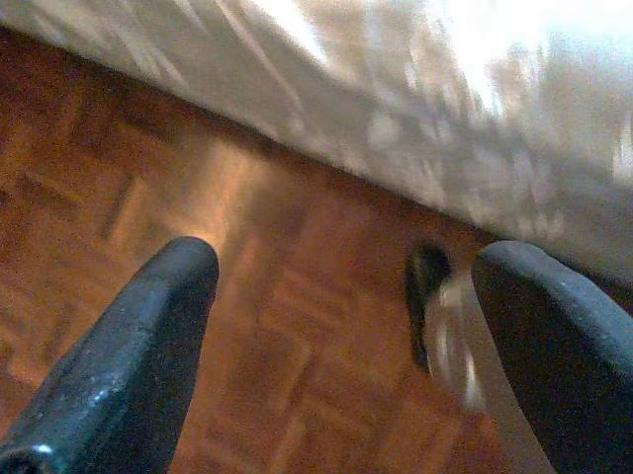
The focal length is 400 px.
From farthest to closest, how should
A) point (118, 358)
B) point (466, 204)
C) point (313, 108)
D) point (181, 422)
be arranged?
point (466, 204) → point (313, 108) → point (181, 422) → point (118, 358)

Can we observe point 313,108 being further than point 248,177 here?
No

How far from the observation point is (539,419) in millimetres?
75

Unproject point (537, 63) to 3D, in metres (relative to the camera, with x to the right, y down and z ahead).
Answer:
(0.125, -0.098, 0.220)

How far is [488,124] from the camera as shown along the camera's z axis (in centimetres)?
25.5

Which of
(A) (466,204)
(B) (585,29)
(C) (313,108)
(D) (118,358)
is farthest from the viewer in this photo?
(A) (466,204)

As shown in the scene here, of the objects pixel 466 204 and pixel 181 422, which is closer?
pixel 181 422

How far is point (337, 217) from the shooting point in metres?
0.653

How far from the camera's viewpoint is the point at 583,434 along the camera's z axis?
6.4 cm

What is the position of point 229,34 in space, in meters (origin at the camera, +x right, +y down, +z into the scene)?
(-0.060, -0.143, 0.276)

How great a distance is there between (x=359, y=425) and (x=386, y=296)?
0.740ft

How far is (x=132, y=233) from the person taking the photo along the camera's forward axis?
0.686m

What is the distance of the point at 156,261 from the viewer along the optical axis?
0.083 meters

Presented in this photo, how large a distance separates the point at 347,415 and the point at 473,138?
54.5 cm

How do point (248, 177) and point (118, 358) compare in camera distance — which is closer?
point (118, 358)

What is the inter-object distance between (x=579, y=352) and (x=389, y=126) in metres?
0.269

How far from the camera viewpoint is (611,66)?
0.691 feet

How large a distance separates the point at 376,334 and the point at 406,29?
1.699 feet

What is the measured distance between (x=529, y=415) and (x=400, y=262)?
1.898 feet

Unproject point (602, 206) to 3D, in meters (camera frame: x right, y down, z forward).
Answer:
(0.212, -0.022, 0.287)

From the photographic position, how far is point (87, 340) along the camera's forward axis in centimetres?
6.1

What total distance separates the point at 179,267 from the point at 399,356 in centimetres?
63.0

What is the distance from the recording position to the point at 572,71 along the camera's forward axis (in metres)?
0.216
